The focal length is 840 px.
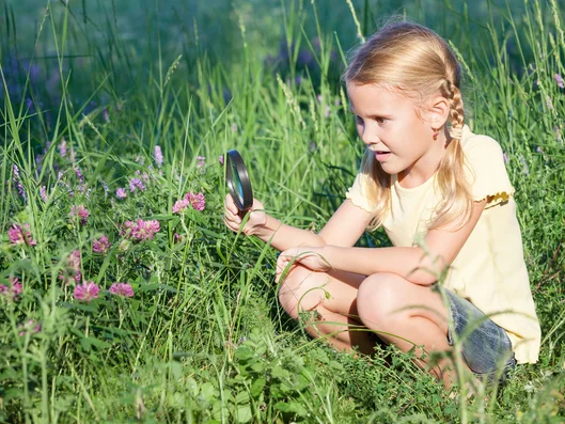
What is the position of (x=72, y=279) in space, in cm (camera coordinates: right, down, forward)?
(-50, 16, 200)

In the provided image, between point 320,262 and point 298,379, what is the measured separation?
575 millimetres

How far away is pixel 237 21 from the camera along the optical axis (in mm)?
6239

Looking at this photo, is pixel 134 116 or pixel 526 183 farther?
pixel 134 116

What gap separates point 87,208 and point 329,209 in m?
1.21

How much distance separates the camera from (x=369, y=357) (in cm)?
250

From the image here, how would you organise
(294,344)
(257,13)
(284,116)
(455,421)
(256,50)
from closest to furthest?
(455,421) < (294,344) < (284,116) < (256,50) < (257,13)

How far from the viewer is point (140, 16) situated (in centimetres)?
828

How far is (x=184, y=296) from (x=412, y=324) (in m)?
0.69

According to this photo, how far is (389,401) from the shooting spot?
2370 mm

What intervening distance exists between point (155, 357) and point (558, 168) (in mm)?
1610

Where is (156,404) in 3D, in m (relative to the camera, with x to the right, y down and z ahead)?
(-0.31, 0.48, 2.10)

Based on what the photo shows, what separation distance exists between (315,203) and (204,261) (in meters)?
1.05

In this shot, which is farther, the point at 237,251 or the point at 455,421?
the point at 237,251

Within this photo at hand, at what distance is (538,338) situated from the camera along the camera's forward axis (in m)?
2.66

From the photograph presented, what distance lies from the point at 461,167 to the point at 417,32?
0.44 meters

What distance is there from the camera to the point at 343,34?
600cm

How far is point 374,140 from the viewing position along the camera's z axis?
2.56 metres

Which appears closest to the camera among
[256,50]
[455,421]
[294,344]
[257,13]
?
[455,421]

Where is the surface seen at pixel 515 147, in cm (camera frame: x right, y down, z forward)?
(91, -25, 331)

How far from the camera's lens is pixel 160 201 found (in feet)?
9.06

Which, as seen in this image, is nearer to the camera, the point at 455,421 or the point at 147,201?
the point at 455,421

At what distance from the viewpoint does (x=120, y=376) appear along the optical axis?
211 centimetres
